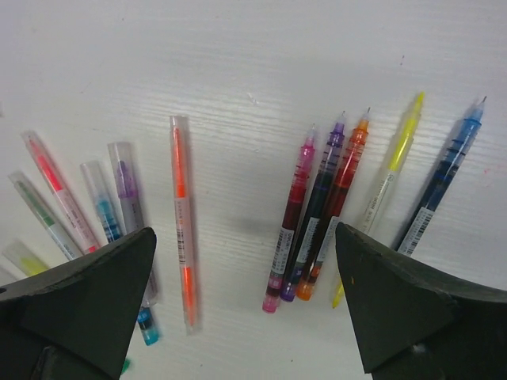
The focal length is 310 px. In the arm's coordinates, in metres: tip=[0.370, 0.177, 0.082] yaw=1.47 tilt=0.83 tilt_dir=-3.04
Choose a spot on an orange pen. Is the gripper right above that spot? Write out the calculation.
Orange pen: pixel (178, 123)
Where the gripper would land: (266, 215)
Gap right in the picture ≈ -0.058 m
Gap up in the picture ≈ 0.063 m
Picture right, in the arm's axes = (cos(yaw), sin(yaw)) = (cos(1.47), sin(1.47)) = (0.101, 0.995)
Picture up, in the arm's axes = (-sin(yaw), cos(yaw)) = (-0.995, 0.101)
Move = gap right × picture right + gap up × picture up = -0.058 × (0.101, 0.995) + 0.063 × (-0.995, 0.101) = (-0.069, -0.051) m
New position = tip + move = (0.370, 0.177) + (-0.069, -0.051) = (0.301, 0.126) m
Length of the move = √((-0.069)² + (-0.051)²) = 0.086 m
Lined up (within 0.02 m)? 0.086 ≥ 0.02, so no
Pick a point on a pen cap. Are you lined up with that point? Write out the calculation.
Pen cap: pixel (120, 150)
Where the gripper would land: (266, 215)
Gap right in the picture ≈ -0.101 m
Gap up in the picture ≈ 0.045 m
Picture right, in the arm's axes = (cos(yaw), sin(yaw)) = (cos(1.47), sin(1.47)) = (0.101, 0.995)
Picture up, in the arm's axes = (-sin(yaw), cos(yaw)) = (-0.995, 0.101)
Move = gap right × picture right + gap up × picture up = -0.101 × (0.101, 0.995) + 0.045 × (-0.995, 0.101) = (-0.055, -0.096) m
New position = tip + move = (0.370, 0.177) + (-0.055, -0.096) = (0.315, 0.081) m
Length of the move = √((-0.055)² + (-0.096)²) = 0.111 m
Lined up (within 0.02 m)? 0.111 ≥ 0.02, so no
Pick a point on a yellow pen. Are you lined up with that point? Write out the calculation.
Yellow pen: pixel (18, 253)
Where the gripper would land: (266, 215)
Gap right in the picture ≈ -0.206 m
Gap up in the picture ≈ -0.034 m
Picture right, in the arm's axes = (cos(yaw), sin(yaw)) = (cos(1.47), sin(1.47)) = (0.101, 0.995)
Picture up, in the arm's axes = (-sin(yaw), cos(yaw)) = (-0.995, 0.101)
Move = gap right × picture right + gap up × picture up = -0.206 × (0.101, 0.995) + (-0.034) × (-0.995, 0.101) = (0.013, -0.208) m
New position = tip + move = (0.370, 0.177) + (0.013, -0.208) = (0.383, -0.031) m
Length of the move = √(0.013² + (-0.208)²) = 0.208 m
Lined up (within 0.02 m)? 0.208 ≥ 0.02, so no
